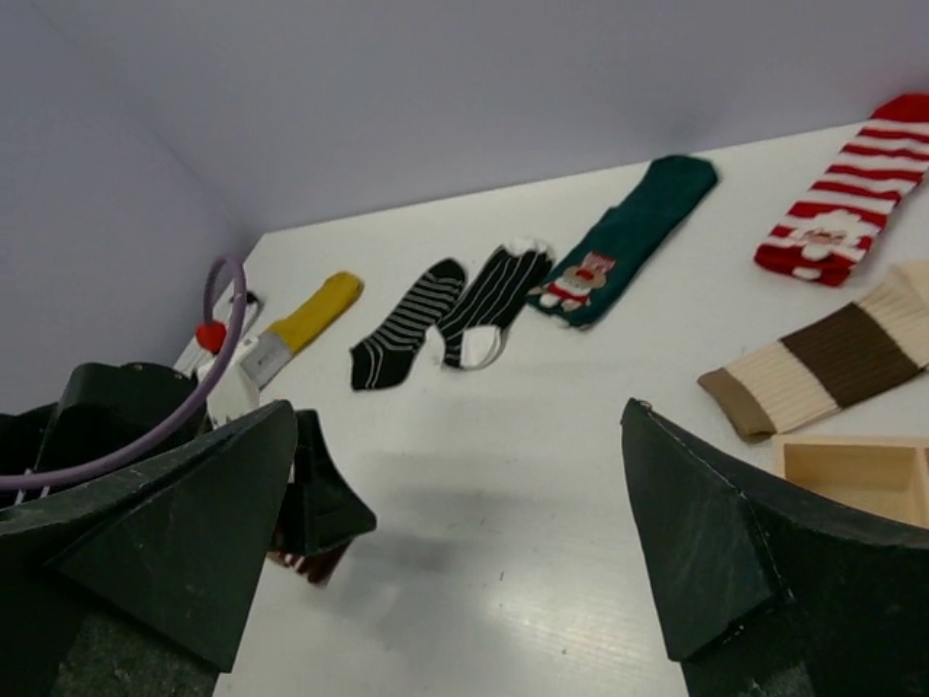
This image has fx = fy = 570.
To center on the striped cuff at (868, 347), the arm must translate right.
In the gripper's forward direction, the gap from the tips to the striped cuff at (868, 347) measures 200 mm.
